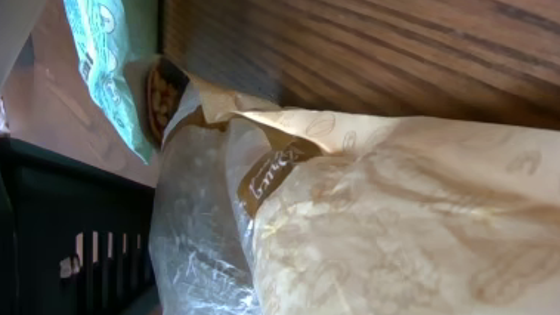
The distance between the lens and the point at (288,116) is 0.144 metres.
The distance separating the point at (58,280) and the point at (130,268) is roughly 0.027 metres.
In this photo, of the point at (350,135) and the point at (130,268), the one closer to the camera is the point at (350,135).
